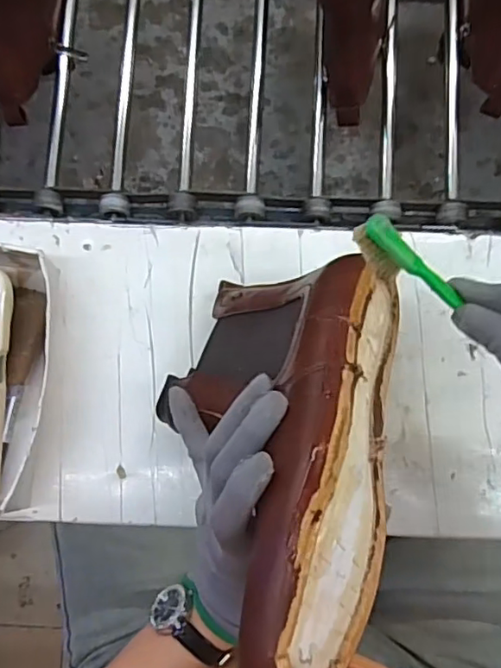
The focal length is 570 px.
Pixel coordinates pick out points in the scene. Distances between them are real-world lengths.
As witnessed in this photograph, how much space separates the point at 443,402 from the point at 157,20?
576 millimetres

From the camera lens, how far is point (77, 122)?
0.685 meters

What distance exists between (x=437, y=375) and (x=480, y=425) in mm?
49

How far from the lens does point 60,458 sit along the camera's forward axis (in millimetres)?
416

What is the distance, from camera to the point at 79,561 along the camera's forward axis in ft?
1.690

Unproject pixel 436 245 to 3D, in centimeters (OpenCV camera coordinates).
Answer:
(14.5, -6.8, 46.4)

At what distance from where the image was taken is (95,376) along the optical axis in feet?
1.418

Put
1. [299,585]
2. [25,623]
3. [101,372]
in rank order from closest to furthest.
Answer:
[299,585], [101,372], [25,623]

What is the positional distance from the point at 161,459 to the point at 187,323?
0.107m

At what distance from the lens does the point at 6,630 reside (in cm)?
113.8

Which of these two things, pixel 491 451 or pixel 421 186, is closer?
pixel 491 451

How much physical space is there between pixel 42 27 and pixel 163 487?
0.405 meters

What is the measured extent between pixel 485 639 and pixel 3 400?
44.7 cm

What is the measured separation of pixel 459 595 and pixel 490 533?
4.59 inches

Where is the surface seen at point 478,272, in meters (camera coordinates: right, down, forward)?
(0.177, -0.047, 0.465)

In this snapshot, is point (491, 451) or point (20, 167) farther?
point (20, 167)

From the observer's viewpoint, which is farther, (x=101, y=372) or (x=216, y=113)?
(x=216, y=113)

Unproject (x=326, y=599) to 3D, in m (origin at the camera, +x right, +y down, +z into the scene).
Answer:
(0.033, 0.118, 0.249)

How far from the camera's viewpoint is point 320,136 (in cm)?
51.9

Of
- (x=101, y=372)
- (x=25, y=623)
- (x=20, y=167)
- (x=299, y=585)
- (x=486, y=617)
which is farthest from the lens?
(x=25, y=623)

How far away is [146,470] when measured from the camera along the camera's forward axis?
419mm

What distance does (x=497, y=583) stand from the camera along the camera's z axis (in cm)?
51.4

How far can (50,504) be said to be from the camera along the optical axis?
16.20 inches
